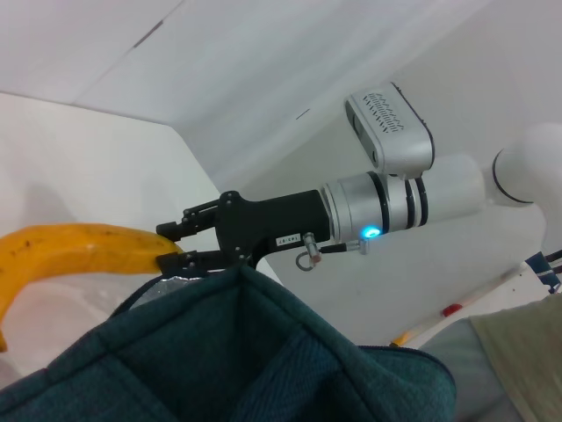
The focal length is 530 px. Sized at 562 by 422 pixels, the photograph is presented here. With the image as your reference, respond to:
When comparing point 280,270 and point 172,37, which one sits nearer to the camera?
point 172,37

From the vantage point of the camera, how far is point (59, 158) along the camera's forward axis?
0.54m

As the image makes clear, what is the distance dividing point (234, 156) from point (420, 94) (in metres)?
0.59

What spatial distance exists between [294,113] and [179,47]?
61.7cm

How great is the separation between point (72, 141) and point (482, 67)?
47.50 inches

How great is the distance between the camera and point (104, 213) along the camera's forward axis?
1.822 ft

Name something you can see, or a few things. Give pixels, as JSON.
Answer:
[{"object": "banana", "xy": [78, 251]}]

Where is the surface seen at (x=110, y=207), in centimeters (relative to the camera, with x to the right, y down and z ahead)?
(-17.5, -0.6, 56.9)

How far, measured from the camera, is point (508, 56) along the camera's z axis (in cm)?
143.1

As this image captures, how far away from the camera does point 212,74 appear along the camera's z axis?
2.513 ft

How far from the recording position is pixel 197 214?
1.621 feet

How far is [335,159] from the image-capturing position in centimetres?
158.9

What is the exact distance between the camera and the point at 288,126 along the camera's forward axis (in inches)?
51.49

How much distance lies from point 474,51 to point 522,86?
15.8 cm

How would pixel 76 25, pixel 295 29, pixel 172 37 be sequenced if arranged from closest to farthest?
pixel 76 25
pixel 172 37
pixel 295 29

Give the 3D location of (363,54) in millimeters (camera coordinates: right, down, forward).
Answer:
(184, -334, 1131)

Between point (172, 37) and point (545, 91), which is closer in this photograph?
point (172, 37)

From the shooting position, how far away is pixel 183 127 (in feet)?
2.92
